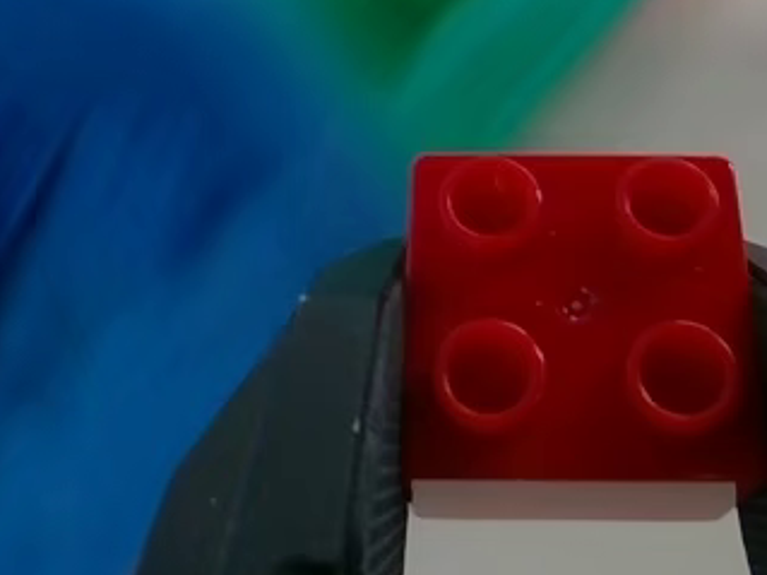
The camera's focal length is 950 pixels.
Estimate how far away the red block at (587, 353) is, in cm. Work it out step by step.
True size ≈ 3.2 cm
Edge pixels: (585, 480), (592, 156)
Size in pixels = √((592 − 585)² + (480 − 156)²) = 324 px
Distance from the camera = focal length × true size ÷ size in pixels = 950 × 3.2 ÷ 324 = 9.4 cm
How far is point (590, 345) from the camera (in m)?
0.088
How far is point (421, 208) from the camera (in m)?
0.095
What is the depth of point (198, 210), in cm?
17.4
